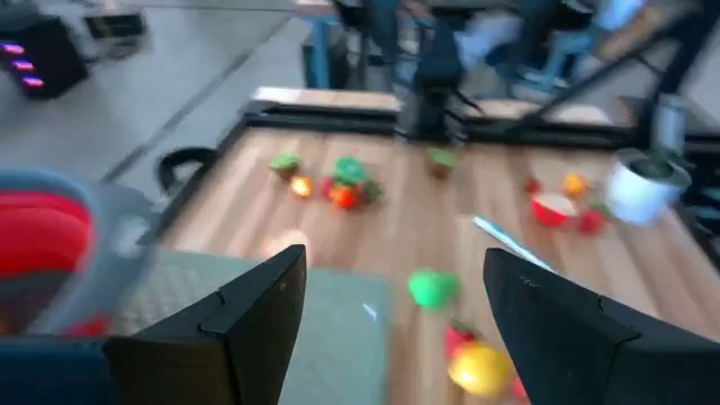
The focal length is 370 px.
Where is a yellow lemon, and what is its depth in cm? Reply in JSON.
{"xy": [480, 367], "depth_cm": 33.0}
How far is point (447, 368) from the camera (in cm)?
36.7
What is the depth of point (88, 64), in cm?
333.9
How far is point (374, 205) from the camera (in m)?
0.554
